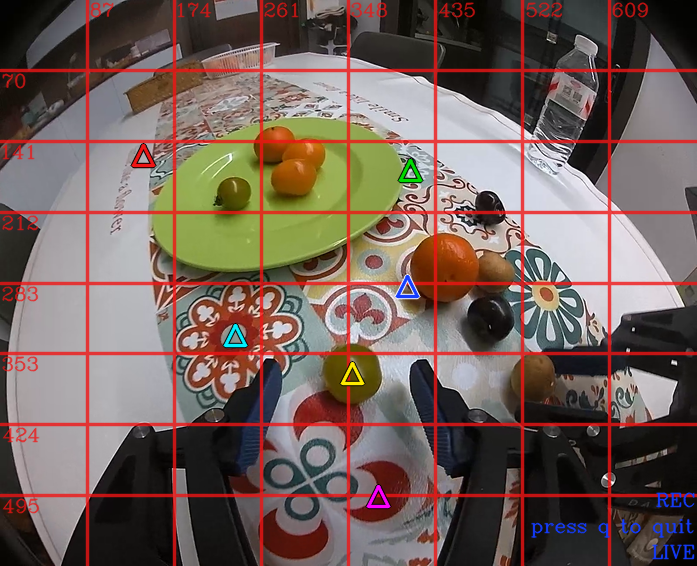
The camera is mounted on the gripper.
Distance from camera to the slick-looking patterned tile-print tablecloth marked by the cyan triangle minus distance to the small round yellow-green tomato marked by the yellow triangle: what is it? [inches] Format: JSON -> {"answer_in": 1.3}
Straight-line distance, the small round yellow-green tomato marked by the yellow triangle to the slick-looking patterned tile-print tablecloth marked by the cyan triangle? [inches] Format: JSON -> {"answer_in": 3.0}
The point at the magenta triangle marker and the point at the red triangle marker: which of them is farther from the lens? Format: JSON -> {"answer": "point at the red triangle marker"}
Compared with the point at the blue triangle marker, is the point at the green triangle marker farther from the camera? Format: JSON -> {"answer": true}
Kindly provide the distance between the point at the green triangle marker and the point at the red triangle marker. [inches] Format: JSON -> {"answer_in": 15.9}
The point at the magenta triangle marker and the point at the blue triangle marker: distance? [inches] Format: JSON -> {"answer_in": 4.9}
